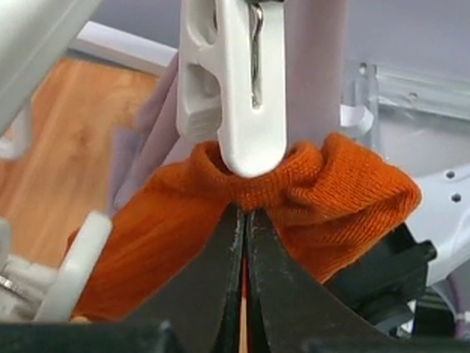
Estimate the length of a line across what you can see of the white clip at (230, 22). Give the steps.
Real size ~ 2.1 cm
Opposite edges: (182, 22), (283, 22)
Size in the image = 283 - 182 = 101 px
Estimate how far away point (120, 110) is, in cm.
58.3
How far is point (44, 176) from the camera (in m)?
0.523
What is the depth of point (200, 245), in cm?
14.8
